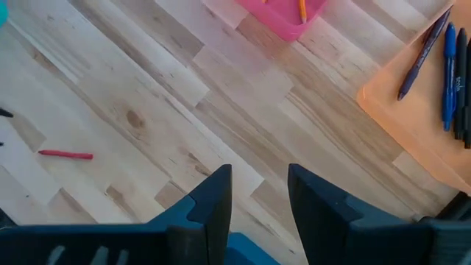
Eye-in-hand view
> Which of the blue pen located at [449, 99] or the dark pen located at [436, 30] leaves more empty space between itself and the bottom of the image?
The dark pen.
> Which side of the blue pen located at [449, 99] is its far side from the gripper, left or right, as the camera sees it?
Right.
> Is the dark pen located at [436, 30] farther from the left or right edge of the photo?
Left.
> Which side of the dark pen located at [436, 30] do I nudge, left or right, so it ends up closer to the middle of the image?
Right.
